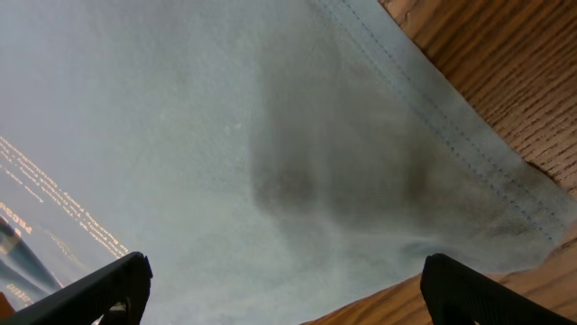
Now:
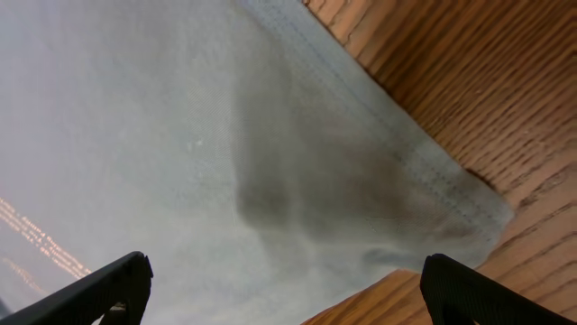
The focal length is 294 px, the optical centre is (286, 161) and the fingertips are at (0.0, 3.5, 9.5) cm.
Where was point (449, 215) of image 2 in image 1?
[505, 211]
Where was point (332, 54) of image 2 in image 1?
[386, 34]
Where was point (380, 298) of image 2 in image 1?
[417, 292]
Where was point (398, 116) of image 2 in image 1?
[455, 102]
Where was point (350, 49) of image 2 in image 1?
[406, 28]
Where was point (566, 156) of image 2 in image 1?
out of view
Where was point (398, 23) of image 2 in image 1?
[463, 1]
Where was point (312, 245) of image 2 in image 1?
[344, 234]
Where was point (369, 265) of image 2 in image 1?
[408, 258]
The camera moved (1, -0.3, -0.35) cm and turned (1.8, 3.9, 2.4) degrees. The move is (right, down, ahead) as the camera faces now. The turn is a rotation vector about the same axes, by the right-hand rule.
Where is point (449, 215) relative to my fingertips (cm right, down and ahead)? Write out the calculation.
Match in image 1: (505, 211)
Lens distortion: small
Without the rotation = (505, 211) rotated by (-1.8, -3.9, -2.4) degrees = (478, 210)
Parallax in x = 478 - 449 = 29 px
Pixels from centre = 478 - 286 = 192 px
Depth = (focal length × move right - pixels from centre × move ahead) / parallax = (294 × 1 - 192 × (-0.35)) / 29 = (294 - (-67.2)) / 29 = 361.2 / 29 = 12.5 cm
Right of the camera = (x - centre x) × depth / focal length = (449 - 286) × 12.5 / 294 = 6.9 cm
Down from the camera = (y - centre y) × depth / focal length = (215 - 161) × 12.5 / 294 = 2.3 cm
Offset = (right, down, depth) - fingertips = (6.9, 2.3, 12.5) - (0.0, 3.5, 9.5) = (6.9, -1.2, 3.0) cm
Between the fingers? no
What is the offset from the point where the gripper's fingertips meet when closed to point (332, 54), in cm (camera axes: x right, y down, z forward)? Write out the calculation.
Match in image 1: (386, 34)
Lens distortion: small
Without the rotation = (386, 34) rotated by (-1.8, -3.9, -2.4) degrees = (358, 44)
Parallax in x = 358 - 332 = 26 px
Pixels from centre = 358 - 286 = 72 px
Depth = (focal length × move right - pixels from centre × move ahead) / parallax = (294 × 1 - 72 × (-0.35)) / 26 = (294 - (-25.2)) / 26 = 319.2 / 26 = 12.3 cm
Right of the camera = (x - centre x) × depth / focal length = (332 - 286) × 12.3 / 294 = 1.9 cm
Down from the camera = (y - centre y) × depth / focal length = (54 - 161) × 12.3 / 294 = -4.5 cm
Offset = (right, down, depth) - fingertips = (1.9, -4.5, 12.3) - (0.0, 3.5, 9.5) = (1.9, -8.0, 2.8) cm
Between the fingers? no
